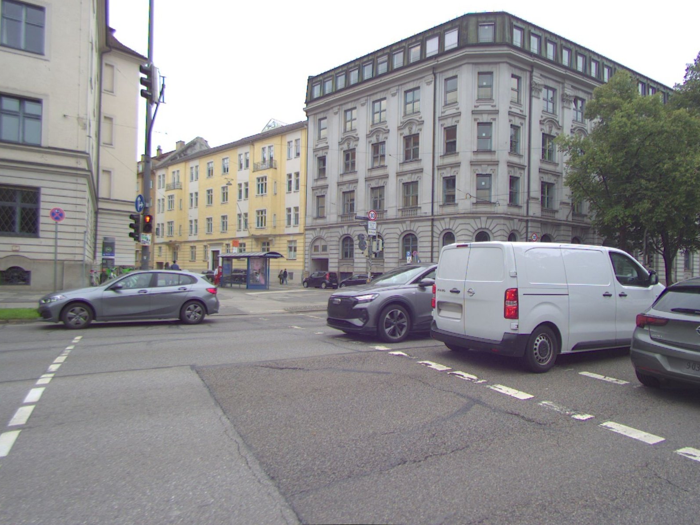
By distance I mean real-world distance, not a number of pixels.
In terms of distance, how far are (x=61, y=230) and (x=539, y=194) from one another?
1498 inches

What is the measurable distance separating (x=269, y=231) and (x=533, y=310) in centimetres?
4731

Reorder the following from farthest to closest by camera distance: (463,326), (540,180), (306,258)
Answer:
1. (306,258)
2. (540,180)
3. (463,326)

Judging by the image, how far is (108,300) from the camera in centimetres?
1104

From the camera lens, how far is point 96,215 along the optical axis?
3432 centimetres

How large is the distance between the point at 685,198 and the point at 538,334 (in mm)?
25812

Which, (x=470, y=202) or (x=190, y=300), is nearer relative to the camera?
(x=190, y=300)

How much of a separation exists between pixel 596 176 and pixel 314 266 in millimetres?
28758

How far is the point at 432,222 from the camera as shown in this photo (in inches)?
1487

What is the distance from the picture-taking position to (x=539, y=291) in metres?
6.11

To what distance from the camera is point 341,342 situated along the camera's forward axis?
323 inches

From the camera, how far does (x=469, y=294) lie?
574 centimetres

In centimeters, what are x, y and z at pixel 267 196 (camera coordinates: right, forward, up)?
(-981, 5173, 758)

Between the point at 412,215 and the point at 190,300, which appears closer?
the point at 190,300

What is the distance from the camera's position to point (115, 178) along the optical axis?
35.3m

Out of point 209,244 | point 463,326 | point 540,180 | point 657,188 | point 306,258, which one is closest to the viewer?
point 463,326

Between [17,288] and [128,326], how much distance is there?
12.9 metres

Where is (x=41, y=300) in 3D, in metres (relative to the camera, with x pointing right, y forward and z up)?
(-11.03, 15.52, -1.31)

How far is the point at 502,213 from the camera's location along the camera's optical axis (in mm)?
35540

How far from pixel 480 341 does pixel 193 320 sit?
9060 millimetres

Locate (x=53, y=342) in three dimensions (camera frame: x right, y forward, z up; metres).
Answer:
(-5.52, 8.06, -1.42)

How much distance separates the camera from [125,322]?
11329 millimetres

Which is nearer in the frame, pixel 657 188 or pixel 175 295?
pixel 175 295
